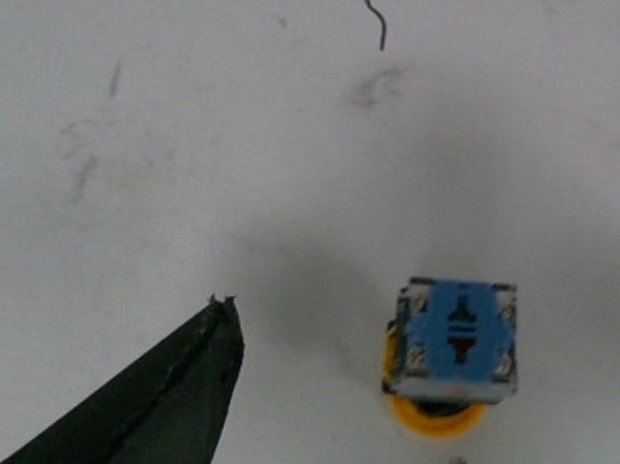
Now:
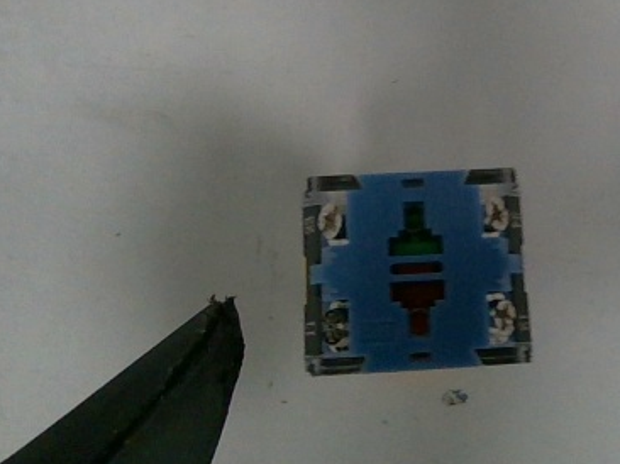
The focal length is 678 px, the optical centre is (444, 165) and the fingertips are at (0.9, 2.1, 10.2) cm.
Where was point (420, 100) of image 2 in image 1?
[453, 259]
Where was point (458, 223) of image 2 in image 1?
[485, 309]
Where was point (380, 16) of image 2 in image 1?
[432, 203]
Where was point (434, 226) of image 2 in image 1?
[473, 309]
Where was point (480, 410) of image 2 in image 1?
out of view
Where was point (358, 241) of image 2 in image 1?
[432, 312]
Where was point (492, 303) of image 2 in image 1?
[499, 354]
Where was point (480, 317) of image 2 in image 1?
[492, 358]
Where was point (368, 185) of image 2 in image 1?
[440, 284]
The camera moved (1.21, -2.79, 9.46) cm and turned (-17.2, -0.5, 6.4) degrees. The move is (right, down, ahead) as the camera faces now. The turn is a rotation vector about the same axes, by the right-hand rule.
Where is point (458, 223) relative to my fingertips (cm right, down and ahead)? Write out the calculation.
Match in image 1: (485, 309)
Lens distortion: small
Without the rotation = (485, 309) rotated by (17.2, 0.5, -6.4) degrees = (494, 98)
Parallax in y = 98 − 223 = -125 px
Pixels from centre = 98 − 165 = -67 px
Depth = (focal length × move down − pixels from centre × move ahead) / parallax = (678 × (-2.79) − (-67) × 9.46) / (-125) = (-1891.62 − (-633.82)) / (-125) = -1257.8 / (-125) = 10.1 cm
Right of the camera = (x − centre x) × depth / focal length = (458 − 444) × 10.1 / 678 = 0.2 cm
Down from the camera = (y − centre y) × depth / focal length = (223 − 165) × 10.1 / 678 = 0.9 cm
From the fingertips = (right, down, depth) − fingertips = (0.2, 0.9, 10.1) − (0.9, 2.1, 10.2) = (-0.7, -1.2, -0.1) cm
Between the fingers? maybe
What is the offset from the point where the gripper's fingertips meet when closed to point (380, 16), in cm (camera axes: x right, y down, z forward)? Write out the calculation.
Match in image 1: (432, 203)
Lens distortion: small
Without the rotation = (432, 203) rotated by (17.2, 0.5, -6.4) degrees = (430, -3)
Parallax in x = 430 − 380 = 50 px
Pixels from centre = 430 − 444 = -14 px
Depth = (focal length × move right − pixels from centre × move ahead) / parallax = (678 × 1.21 − (-14) × 9.46) / 50 = (820.38 − (-132.44)) / 50 = 952.82 / 50 = 19.1 cm
Right of the camera = (x − centre x) × depth / focal length = (380 − 444) × 19.1 / 678 = -1.8 cm
Down from the camera = (y − centre y) × depth / focal length = (16 − 165) × 19.1 / 678 = -4.2 cm
From the fingertips = (right, down, depth) − fingertips = (-1.8, -4.2, 19.1) − (0.9, 2.1, 10.2) = (-2.7, -6.3, 8.9) cm
Between the fingers? no
